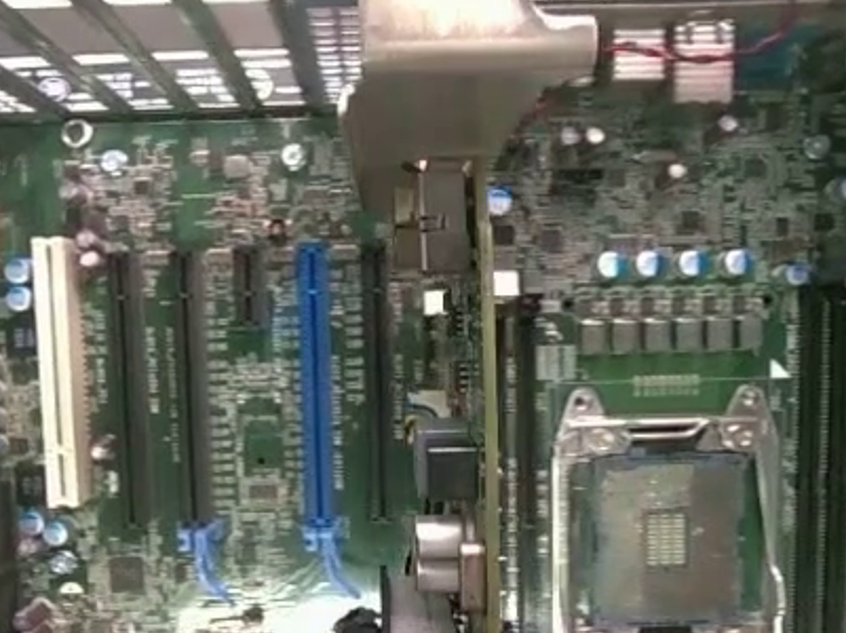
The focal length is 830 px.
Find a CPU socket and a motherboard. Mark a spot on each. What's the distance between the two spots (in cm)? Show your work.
CPU socket: pixel (659, 528), depth ≈ 27.7 cm
Motherboard: pixel (258, 425), depth ≈ 27.5 cm
Gap across the image ≈ 13.8 cm
Depth gap = 27.7 − 27.5 = 0.2 cm
Straight-line distance = √(gap across the image² + depth gap²) = √(13.8² + 0.2²) = 13.8 cm
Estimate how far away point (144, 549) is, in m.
0.278
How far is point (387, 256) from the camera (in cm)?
26.8
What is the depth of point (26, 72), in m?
0.218
